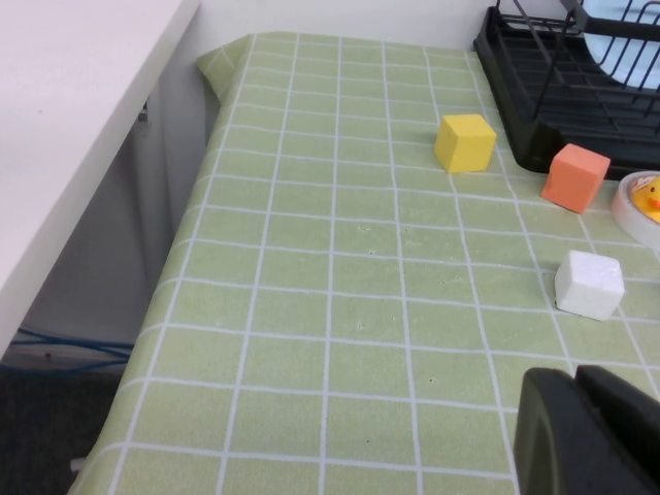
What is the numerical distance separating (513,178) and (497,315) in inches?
7.16

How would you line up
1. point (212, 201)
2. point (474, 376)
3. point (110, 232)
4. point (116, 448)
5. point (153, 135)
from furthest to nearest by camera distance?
point (110, 232) → point (153, 135) → point (212, 201) → point (474, 376) → point (116, 448)

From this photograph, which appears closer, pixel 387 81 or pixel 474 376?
pixel 474 376

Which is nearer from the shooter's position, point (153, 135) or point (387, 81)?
point (387, 81)

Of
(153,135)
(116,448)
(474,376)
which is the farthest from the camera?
(153,135)

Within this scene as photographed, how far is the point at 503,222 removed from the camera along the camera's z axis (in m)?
0.50

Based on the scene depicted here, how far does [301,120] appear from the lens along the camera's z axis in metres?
0.61

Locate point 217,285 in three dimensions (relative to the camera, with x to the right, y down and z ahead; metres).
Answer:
(-0.074, 0.019, 0.419)

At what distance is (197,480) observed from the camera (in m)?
0.31

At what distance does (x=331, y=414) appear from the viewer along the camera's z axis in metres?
0.35

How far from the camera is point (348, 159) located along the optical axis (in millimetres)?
558

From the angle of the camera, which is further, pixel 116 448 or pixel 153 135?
pixel 153 135

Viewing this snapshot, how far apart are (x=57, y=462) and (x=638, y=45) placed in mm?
1180

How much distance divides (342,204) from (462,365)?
17.7 cm

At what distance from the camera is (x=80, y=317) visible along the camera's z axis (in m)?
1.17

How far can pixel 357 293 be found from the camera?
1.386 ft

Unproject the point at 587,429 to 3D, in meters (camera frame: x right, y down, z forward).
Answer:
(0.036, 0.024, 0.088)

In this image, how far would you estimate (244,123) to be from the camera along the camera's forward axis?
59.4 centimetres

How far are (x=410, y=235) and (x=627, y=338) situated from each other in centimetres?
16.4

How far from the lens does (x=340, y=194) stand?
1.688 feet

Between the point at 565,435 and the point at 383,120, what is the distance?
561 mm

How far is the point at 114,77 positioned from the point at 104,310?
2.275 feet

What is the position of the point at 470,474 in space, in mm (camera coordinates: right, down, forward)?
(75, 114, 327)
